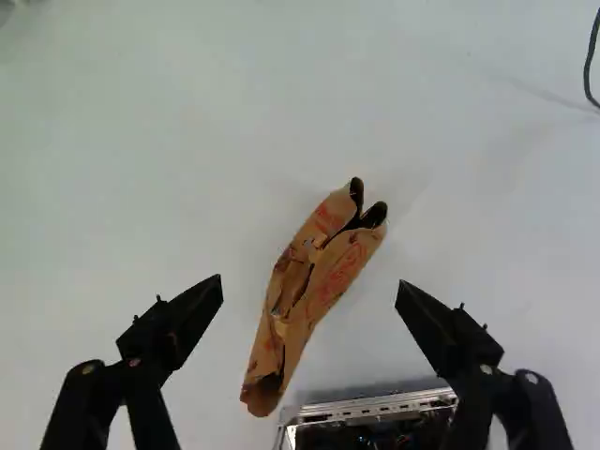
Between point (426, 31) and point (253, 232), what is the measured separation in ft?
2.475

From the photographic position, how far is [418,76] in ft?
2.042

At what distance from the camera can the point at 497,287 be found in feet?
2.119

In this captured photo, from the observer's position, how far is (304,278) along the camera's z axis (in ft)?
1.116

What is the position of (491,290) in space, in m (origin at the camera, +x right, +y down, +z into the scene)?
(0.533, 0.166, 0.649)

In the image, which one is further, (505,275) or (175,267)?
(175,267)

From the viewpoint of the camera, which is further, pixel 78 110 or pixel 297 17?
pixel 78 110

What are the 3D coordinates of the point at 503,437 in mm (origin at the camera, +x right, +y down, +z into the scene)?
(601, 631, 657)

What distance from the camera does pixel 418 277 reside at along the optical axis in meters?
0.670

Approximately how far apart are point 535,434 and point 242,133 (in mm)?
778

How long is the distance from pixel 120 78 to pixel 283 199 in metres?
0.670

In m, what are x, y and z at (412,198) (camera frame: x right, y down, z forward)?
(0.301, -0.102, 0.653)

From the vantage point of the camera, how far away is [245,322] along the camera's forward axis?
29.24 inches

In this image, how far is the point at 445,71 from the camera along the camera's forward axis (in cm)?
61.3

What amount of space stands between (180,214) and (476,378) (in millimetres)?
818

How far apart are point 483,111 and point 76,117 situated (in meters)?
1.285

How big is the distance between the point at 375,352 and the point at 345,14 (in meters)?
1.002

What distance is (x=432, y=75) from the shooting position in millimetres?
618

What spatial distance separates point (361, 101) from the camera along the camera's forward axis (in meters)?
0.646

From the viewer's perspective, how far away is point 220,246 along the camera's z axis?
2.396ft
